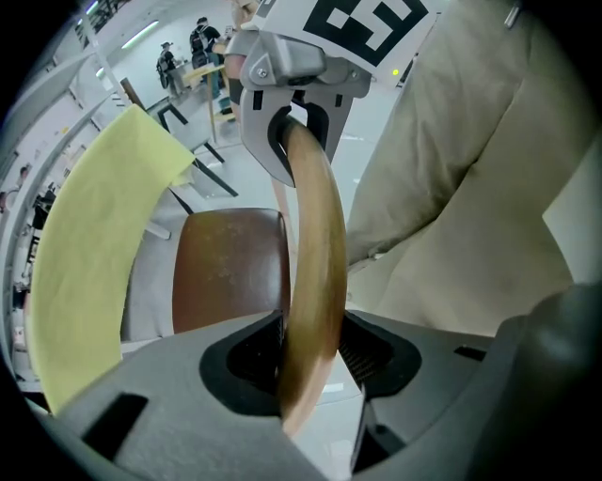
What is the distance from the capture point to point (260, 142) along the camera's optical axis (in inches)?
3.71

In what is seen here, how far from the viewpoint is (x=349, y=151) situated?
1134 mm

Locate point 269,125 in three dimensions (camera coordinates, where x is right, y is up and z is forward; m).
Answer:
(-0.026, 0.084, 0.085)

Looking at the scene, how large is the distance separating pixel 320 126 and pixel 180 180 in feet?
1.97

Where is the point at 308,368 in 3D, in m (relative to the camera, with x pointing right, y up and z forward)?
(0.002, -0.075, 0.067)

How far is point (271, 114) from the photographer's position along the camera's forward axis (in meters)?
0.08

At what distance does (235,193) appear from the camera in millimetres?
915

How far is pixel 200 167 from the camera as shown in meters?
0.62

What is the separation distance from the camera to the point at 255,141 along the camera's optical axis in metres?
0.09

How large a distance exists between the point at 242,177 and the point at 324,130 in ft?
3.60

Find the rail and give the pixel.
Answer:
(315, 244)

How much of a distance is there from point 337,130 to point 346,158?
1.22 metres

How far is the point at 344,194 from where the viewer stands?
1001 mm

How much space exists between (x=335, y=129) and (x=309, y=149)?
45mm

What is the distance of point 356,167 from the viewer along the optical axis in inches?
42.42
